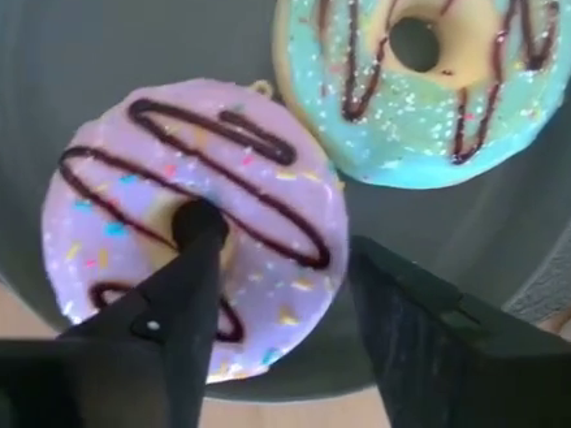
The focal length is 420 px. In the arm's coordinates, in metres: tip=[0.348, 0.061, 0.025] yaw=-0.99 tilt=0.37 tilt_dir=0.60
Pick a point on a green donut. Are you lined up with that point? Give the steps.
Green donut: at (424, 56)
Where the gripper would land: (290, 266)
Offset right in the picture ≈ 0.042 m
Offset up in the picture ≈ 0.061 m
Picture right, in the arm's axes = (cos(yaw), sin(yaw)) = (cos(-0.99), sin(-0.99)) = (0.549, -0.836)
Picture up, in the arm's axes = (-sin(yaw), cos(yaw)) = (0.836, 0.549)
Move = offset right × picture right + offset up × picture up = 0.042 × (0.549, -0.836) + 0.061 × (0.836, 0.549) = (0.074, -0.002) m
Target = tip + move = (0.348, 0.061) + (0.074, -0.002) = (0.422, 0.059) m
Distance to move = √(0.074² + (-0.002)²) = 0.074 m
Lined up (within 0.02 m)? 0.074 ≥ 0.02, so no
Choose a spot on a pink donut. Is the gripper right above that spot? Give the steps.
Pink donut: at (197, 220)
Where the gripper would land: (290, 266)
Offset right in the picture ≈ -0.023 m
Offset up in the picture ≈ 0.013 m
Picture right, in the arm's axes = (cos(yaw), sin(yaw)) = (cos(-0.99), sin(-0.99)) = (0.549, -0.836)
Picture up, in the arm's axes = (-sin(yaw), cos(yaw)) = (0.836, 0.549)
Move = offset right × picture right + offset up × picture up = -0.023 × (0.549, -0.836) + 0.013 × (0.836, 0.549) = (-0.002, 0.026) m
Target = tip + move = (0.348, 0.061) + (-0.002, 0.026) = (0.346, 0.087) m
Distance to move = √((-0.002)² + 0.026²) = 0.026 m
Lined up (within 0.02 m)? 0.026 ≥ 0.02, so no
